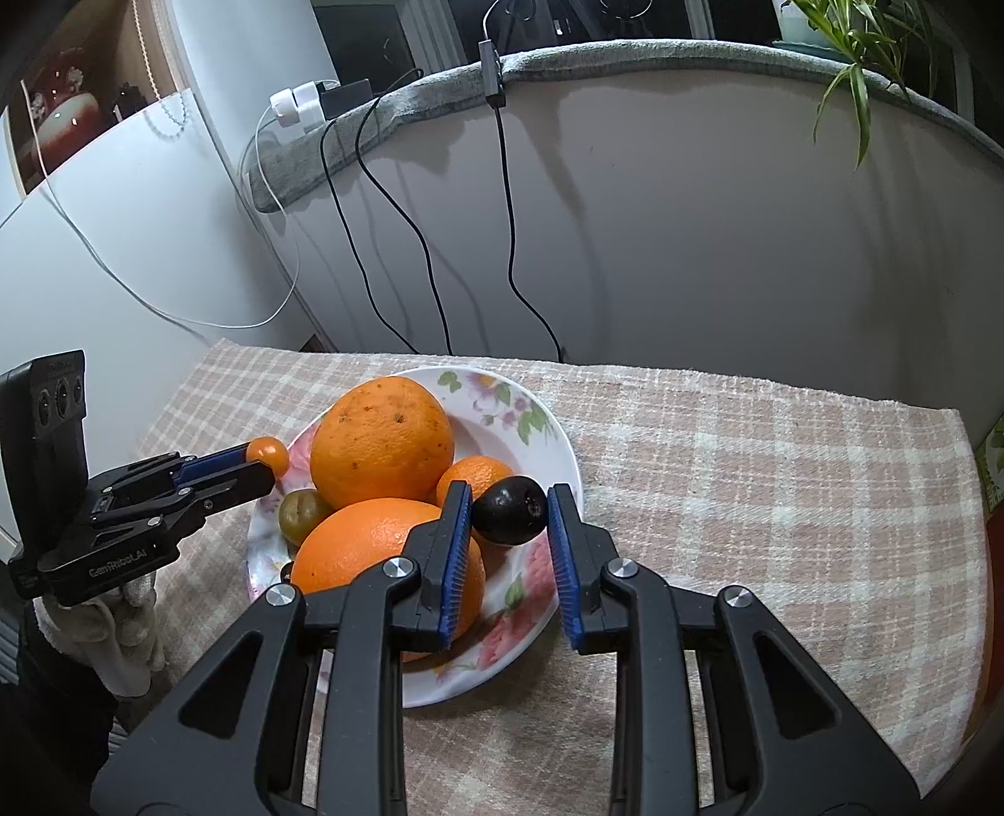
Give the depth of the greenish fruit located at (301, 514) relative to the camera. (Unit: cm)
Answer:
Roughly 16.5cm.
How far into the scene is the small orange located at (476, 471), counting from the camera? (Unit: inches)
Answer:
The small orange located at (476, 471) sits about 6.2in away.
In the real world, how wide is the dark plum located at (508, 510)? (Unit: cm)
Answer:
Something like 2.4cm.
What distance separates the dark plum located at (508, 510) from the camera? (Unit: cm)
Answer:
About 11.0cm.
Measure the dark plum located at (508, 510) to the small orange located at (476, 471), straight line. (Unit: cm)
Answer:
Roughly 4.9cm in a straight line.
